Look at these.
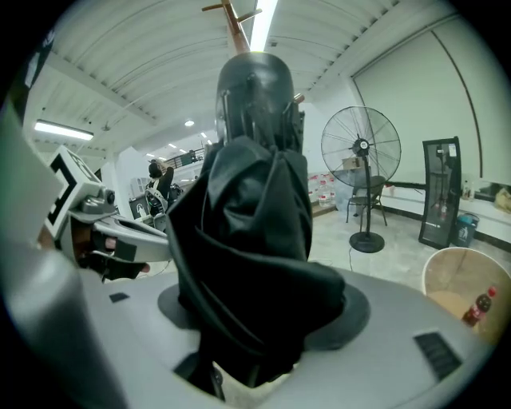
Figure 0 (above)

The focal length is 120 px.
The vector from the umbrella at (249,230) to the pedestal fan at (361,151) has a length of 53.8 inches.
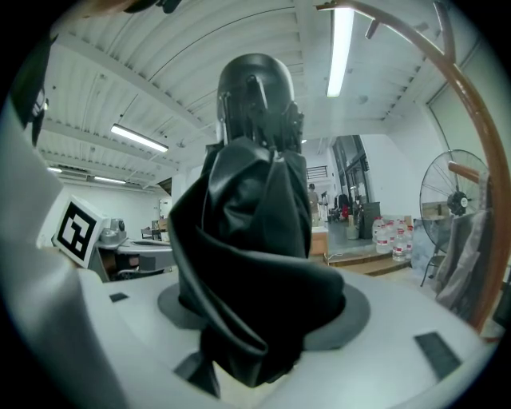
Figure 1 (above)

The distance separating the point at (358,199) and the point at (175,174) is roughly 276.9 inches.
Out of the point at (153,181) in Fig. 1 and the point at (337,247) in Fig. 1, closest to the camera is the point at (337,247) in Fig. 1.
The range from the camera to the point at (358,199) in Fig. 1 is 164.4 inches.
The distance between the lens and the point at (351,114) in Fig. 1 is 69.8 inches.
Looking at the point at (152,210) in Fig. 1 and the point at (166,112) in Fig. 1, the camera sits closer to the point at (166,112) in Fig. 1.
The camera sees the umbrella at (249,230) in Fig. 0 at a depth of 3.1 inches.
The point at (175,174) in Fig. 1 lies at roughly 139.4 inches from the camera.
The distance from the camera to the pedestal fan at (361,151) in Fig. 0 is 35.3 inches.
